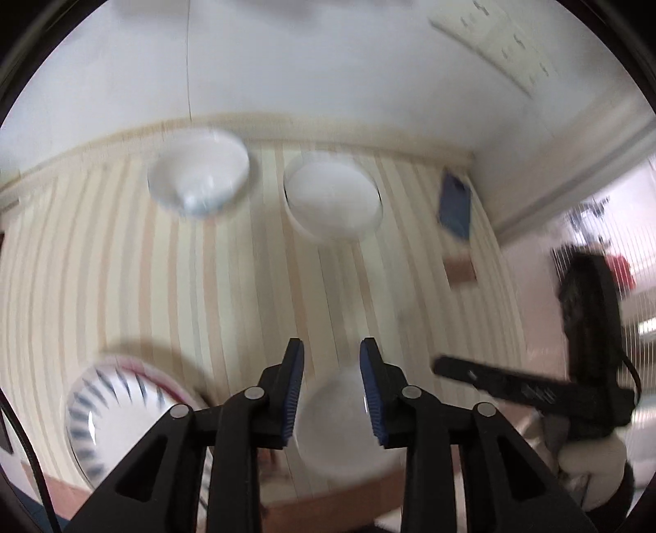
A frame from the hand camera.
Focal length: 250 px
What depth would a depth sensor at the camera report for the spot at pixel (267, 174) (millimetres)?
337 mm

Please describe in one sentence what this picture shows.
An open black gripper reaches over a striped table with several white dishes and a small dark blue rectangular item, while a gloved hand and another black device appear on the right.

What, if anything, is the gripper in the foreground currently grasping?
Nothing; its jaws are open.

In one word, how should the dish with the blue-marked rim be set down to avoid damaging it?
Gently

